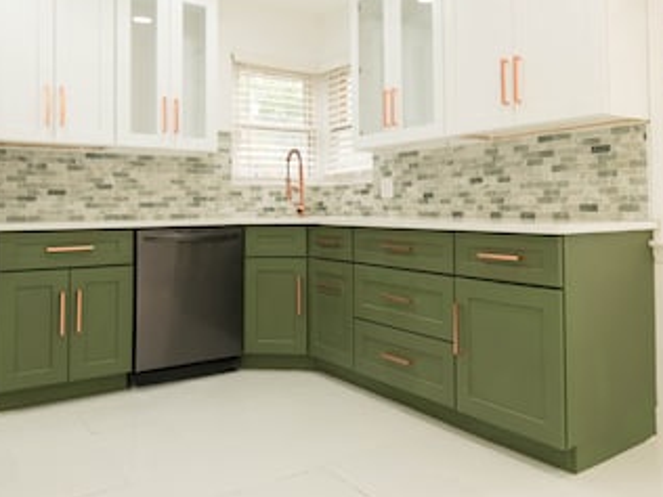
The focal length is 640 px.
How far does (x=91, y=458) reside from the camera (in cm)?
273

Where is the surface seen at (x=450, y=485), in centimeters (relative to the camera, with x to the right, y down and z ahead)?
(42, 82, 231)

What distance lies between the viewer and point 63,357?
11.3 ft

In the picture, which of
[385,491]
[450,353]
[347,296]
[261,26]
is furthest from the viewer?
[261,26]

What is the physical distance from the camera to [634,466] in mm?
2422

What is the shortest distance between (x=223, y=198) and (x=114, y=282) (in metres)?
1.24

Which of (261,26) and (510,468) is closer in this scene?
(510,468)

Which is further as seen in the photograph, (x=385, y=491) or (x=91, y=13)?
(x=91, y=13)

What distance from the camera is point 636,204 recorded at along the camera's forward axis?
270 centimetres

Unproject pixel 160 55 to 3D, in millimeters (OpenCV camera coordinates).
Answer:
(-1040, -1196, 3970)

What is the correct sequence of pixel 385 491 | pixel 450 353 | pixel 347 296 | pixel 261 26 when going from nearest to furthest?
pixel 385 491, pixel 450 353, pixel 347 296, pixel 261 26

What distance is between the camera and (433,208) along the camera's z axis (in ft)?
12.9

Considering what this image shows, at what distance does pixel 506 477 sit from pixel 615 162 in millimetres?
1432

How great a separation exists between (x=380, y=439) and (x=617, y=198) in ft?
4.86

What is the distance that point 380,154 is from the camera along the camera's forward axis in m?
4.33

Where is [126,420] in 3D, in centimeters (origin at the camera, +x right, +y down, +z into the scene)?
(-93, 78, 318)

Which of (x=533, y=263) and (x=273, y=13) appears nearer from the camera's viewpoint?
(x=533, y=263)

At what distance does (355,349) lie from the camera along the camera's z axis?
3.47 metres

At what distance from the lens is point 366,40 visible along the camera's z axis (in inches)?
152

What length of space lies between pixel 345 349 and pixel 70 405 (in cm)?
141

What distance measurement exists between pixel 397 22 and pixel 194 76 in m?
1.39

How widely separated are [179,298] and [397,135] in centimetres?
153

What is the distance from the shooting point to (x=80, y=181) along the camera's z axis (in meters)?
4.10
